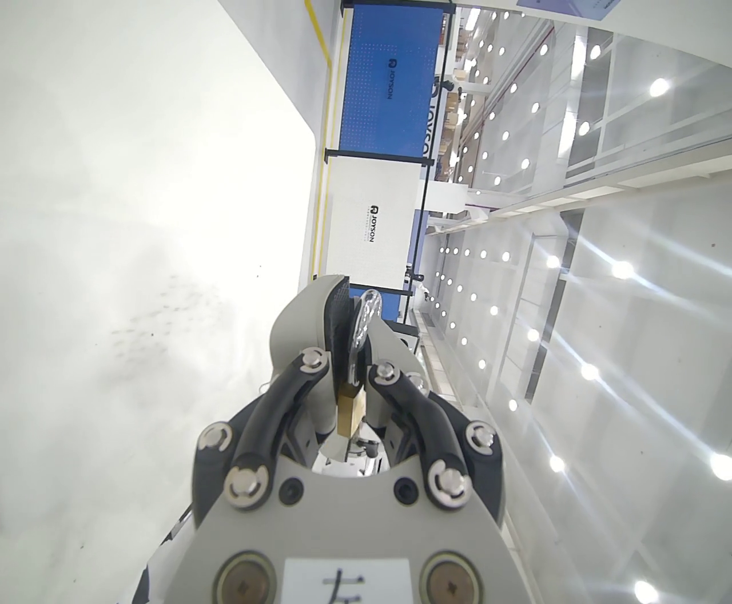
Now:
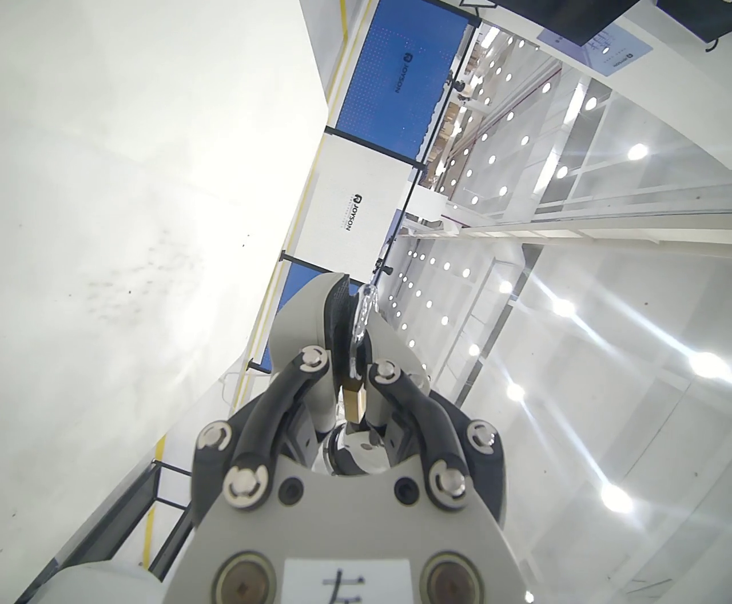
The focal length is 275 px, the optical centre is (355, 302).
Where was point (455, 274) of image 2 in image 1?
[494, 261]
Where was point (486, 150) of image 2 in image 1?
[497, 128]
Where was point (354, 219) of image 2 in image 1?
[375, 230]
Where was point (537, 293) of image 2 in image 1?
[592, 259]
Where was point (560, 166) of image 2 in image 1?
[580, 123]
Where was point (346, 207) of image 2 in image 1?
[365, 220]
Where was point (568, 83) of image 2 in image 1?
[565, 38]
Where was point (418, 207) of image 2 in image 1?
[439, 202]
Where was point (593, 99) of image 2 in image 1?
[597, 47]
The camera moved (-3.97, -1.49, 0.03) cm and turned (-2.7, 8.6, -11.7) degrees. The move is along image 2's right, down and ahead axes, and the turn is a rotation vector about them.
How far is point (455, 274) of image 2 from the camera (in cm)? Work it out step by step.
Match in image 1: (494, 261)
Lens distortion: small
Without the rotation = (494, 261) rotated by (2.7, -8.6, 11.7) degrees = (453, 274)
Disparity in x = 453 − 455 = -2 px, too small to triangulate
Estimated depth ≈ 947.5 cm
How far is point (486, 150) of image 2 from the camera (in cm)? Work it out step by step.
Match in image 1: (497, 128)
Lens distortion: small
Without the rotation = (497, 128) rotated by (2.7, -8.6, 11.7) degrees = (483, 150)
Disparity in x = 483 − 486 = -3 px, too small to triangulate
Estimated depth ≈ 928.2 cm
